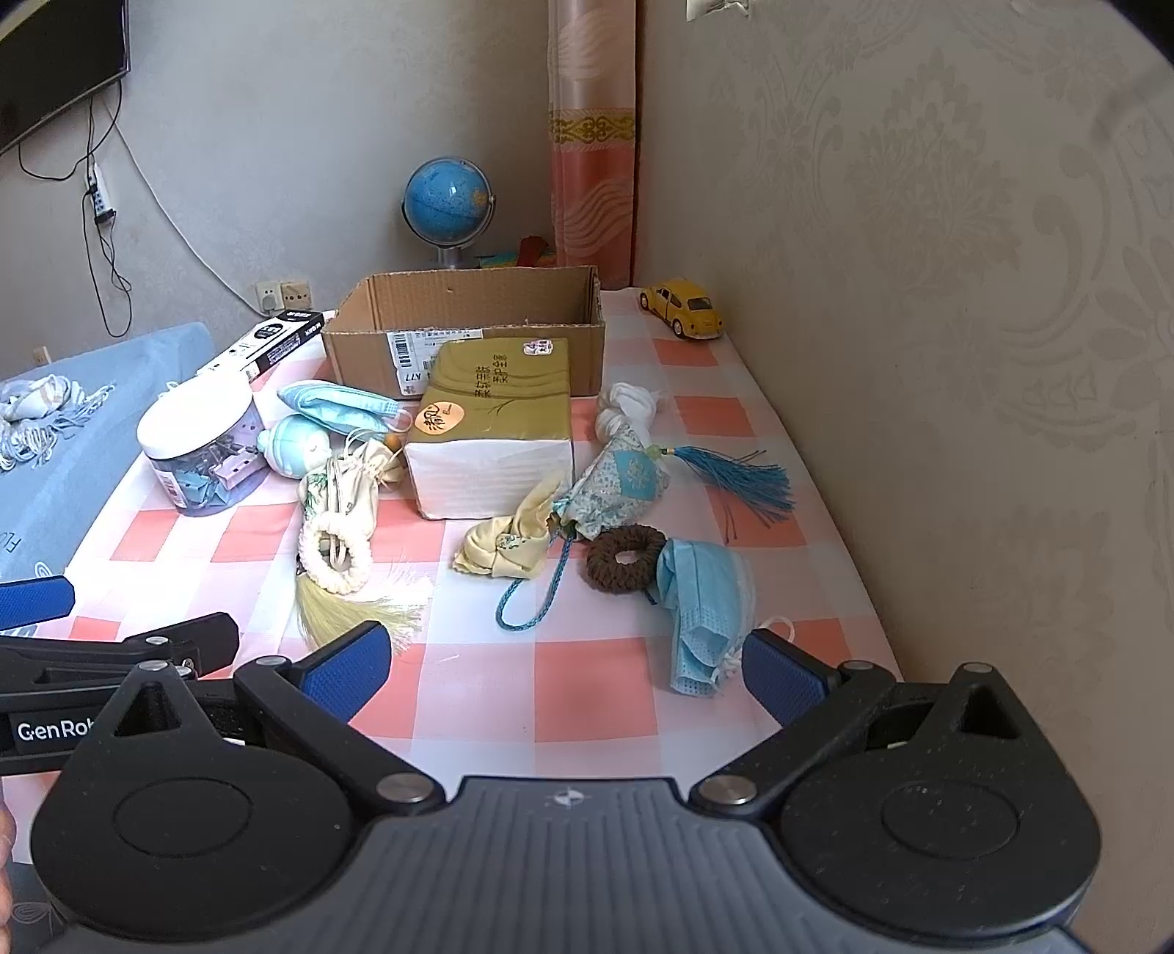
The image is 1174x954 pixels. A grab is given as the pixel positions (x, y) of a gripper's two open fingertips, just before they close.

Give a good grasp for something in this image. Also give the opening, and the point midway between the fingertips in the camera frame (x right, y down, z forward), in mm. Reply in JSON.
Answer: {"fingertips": [[447, 534], [598, 512]], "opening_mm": 84, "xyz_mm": [-25, 11, 299]}

